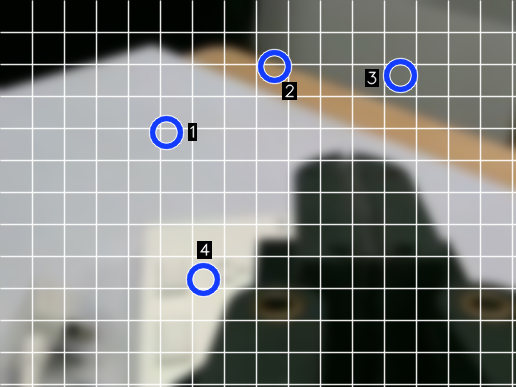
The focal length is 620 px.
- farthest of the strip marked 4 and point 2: Point 2.
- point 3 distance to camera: 163.1cm.
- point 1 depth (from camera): 50.8cm.
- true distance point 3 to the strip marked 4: 142.3cm.
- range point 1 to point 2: 21.7cm.
